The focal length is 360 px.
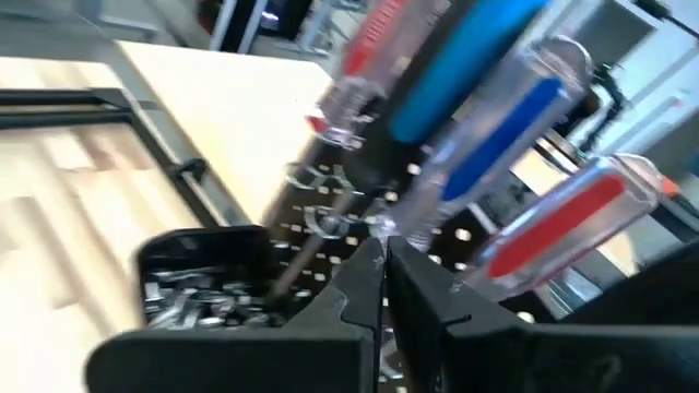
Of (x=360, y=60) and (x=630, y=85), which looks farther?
(x=630, y=85)

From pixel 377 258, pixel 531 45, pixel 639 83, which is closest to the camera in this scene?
pixel 377 258

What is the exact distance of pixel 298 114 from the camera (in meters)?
1.059

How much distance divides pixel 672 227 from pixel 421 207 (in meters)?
3.050

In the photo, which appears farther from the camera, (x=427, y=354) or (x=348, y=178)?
(x=348, y=178)

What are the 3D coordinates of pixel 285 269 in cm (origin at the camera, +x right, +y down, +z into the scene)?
(-5.5, 6.7, 31.5)

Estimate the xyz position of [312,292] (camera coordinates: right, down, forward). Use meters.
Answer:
(-0.030, 0.084, 0.301)

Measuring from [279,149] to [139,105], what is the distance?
12.28 inches

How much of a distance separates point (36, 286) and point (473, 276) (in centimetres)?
51.9

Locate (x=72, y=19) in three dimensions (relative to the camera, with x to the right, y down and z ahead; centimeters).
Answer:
(-145.9, -92.3, 187.0)

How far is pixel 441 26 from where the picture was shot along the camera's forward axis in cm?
14.6

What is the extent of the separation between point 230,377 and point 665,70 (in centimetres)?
418.9

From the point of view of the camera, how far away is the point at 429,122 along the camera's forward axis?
0.159 meters

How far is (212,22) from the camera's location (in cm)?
254.2

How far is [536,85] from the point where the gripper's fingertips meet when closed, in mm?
80

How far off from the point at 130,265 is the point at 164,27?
2319mm

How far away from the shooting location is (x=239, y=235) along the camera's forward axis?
32.1cm

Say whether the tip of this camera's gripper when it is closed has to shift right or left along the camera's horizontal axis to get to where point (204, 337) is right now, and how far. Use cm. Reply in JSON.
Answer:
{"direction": "left", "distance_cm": 2.5}

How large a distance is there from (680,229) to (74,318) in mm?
3143

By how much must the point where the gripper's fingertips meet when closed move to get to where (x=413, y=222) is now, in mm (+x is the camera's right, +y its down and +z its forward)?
(20, -5, 57)

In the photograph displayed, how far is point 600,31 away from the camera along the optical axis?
3.161 meters

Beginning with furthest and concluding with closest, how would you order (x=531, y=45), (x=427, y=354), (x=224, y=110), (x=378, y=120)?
(x=224, y=110)
(x=378, y=120)
(x=531, y=45)
(x=427, y=354)

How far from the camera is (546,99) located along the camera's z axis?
12.3 cm

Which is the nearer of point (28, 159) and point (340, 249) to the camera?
point (340, 249)

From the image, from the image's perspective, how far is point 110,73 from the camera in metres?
0.743

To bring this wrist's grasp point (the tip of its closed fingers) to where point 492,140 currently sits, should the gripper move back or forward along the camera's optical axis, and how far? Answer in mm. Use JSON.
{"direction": "forward", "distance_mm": 27}

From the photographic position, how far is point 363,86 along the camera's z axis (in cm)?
19.0
